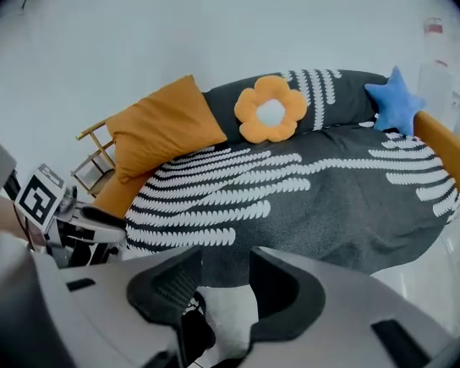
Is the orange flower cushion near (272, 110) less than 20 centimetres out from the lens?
No.
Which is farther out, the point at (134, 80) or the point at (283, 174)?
The point at (134, 80).
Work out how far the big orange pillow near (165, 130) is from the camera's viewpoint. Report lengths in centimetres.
46.9 centimetres.
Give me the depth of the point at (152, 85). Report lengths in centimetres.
53.4 centimetres.
